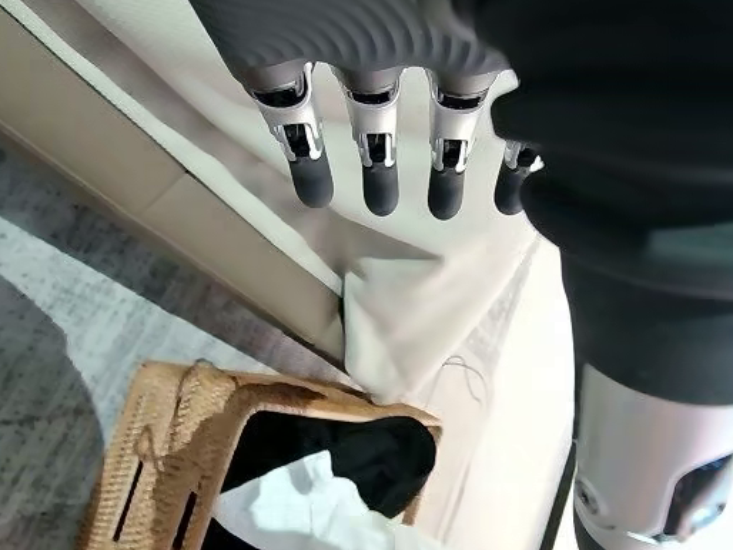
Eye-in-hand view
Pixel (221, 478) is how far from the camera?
Approx. 384 mm.

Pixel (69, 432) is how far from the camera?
Approx. 510 mm.

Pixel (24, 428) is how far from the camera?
Approx. 482 mm.

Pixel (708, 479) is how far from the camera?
Approx. 78 mm.

